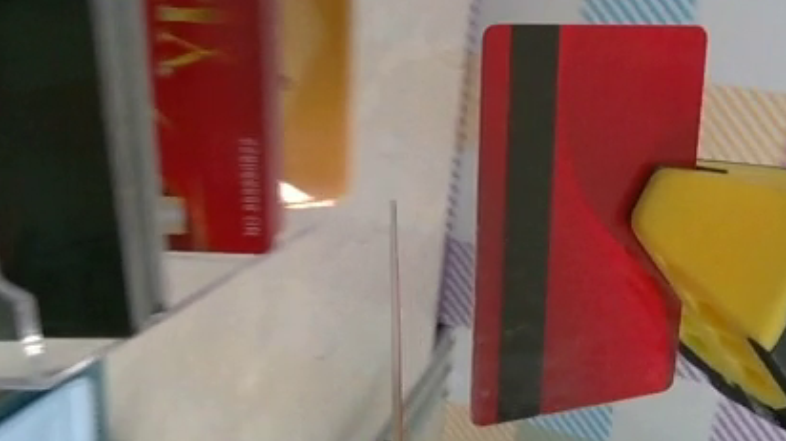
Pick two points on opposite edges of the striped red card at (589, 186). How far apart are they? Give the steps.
Actual span ≈ 8.3 cm
Edge pixels: (582, 405), (595, 25)
Apparent span = √((595 - 582)² + (405 - 25)²) = 380 px
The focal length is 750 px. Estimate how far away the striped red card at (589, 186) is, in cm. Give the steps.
Distance = focal length × actual span / apparent span = 750 × 8.3 / 380 = 16.4 cm
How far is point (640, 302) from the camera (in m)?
0.17
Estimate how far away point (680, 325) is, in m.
0.17
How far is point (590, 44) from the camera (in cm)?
15.1
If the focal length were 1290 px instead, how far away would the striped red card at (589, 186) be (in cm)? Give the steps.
Distance = focal length × actual span / apparent span = 1290 × 8.3 / 380 = 28.2 cm
